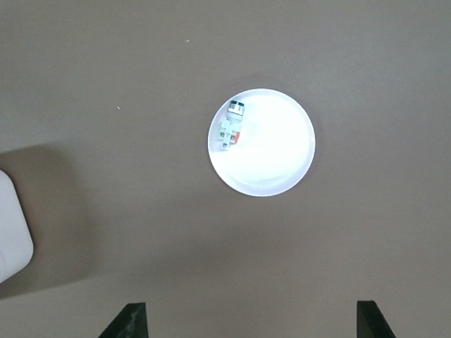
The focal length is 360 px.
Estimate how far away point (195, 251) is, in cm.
65.3
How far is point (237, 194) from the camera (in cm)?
64.0
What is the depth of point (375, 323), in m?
0.127
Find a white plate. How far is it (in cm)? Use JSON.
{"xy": [271, 155], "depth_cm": 62.7}
